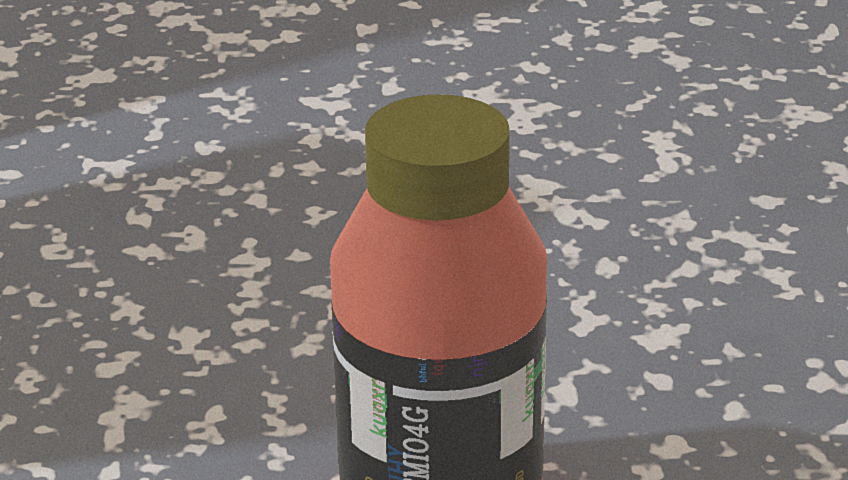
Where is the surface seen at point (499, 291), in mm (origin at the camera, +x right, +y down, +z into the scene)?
(16, 11, 459)

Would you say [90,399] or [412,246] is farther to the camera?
[90,399]

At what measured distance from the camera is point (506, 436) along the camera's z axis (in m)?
0.478

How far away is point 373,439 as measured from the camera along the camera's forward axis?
47.9cm

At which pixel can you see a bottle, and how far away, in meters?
[439, 304], 0.455 meters

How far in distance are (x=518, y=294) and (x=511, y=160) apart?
0.635 ft

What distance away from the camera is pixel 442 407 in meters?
0.468

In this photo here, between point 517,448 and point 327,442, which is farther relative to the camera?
point 327,442

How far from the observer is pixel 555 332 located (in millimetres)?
577

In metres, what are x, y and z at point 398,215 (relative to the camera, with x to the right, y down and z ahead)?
(-0.005, -0.005, 0.456)

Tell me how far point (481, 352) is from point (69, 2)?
32.8cm

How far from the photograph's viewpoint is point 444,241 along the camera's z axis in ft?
1.490

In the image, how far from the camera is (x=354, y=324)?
46.7 cm

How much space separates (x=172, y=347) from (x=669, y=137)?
175 mm

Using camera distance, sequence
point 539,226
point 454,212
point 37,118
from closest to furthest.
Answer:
point 454,212 < point 539,226 < point 37,118

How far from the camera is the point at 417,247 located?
455 mm

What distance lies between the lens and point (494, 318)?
1.507ft

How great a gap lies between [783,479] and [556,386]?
64mm
